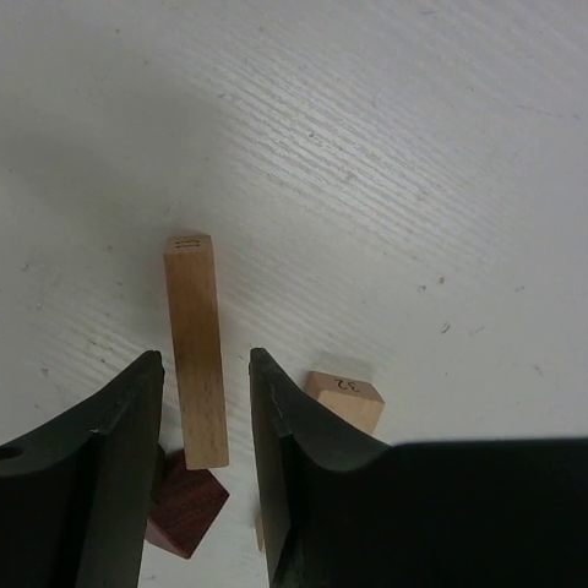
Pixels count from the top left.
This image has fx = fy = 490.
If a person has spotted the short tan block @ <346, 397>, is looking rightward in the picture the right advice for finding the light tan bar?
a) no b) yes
a
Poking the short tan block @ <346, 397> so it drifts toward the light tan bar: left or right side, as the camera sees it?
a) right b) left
a
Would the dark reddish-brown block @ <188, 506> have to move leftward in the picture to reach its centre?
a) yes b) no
b
